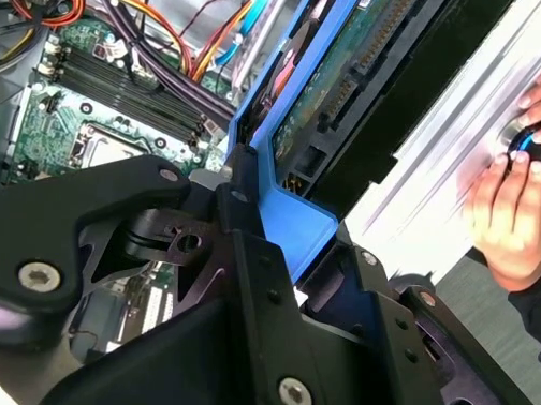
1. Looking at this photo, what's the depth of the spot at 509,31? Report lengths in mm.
417 mm
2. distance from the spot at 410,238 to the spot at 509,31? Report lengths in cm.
24.1 cm
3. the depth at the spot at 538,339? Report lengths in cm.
68.4 cm
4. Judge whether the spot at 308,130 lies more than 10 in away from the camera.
Nope
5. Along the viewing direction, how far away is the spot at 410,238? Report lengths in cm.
52.7 cm
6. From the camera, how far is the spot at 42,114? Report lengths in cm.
39.5 cm
